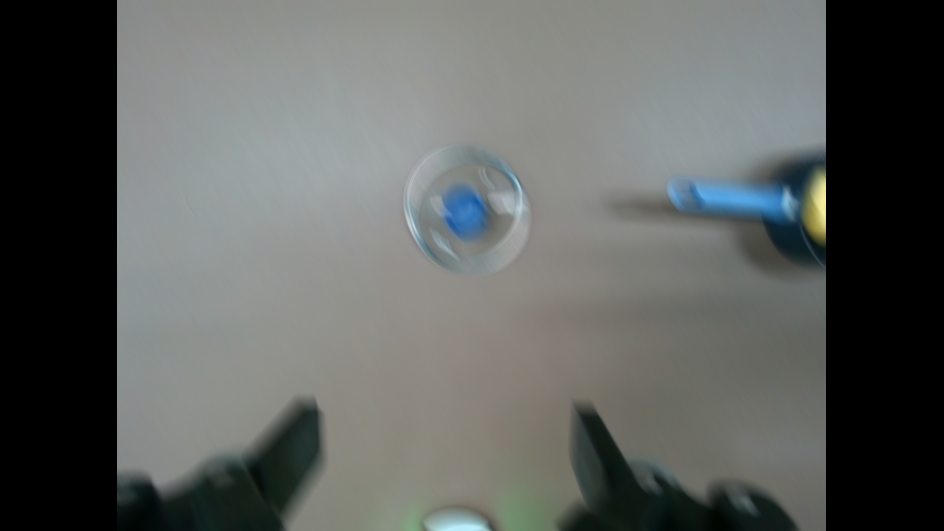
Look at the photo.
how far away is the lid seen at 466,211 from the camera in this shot 22.7 inches
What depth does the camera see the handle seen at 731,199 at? 20.7 inches
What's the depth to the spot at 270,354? 26.7 inches
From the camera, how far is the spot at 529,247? 25.2 inches
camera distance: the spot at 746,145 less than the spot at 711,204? No
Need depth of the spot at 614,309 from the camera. 25.7 inches
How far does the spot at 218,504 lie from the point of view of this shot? 3.7 inches
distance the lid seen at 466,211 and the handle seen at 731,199 13.1 inches
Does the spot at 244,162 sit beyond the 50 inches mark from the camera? No
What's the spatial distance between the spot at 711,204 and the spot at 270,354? 26.4 inches
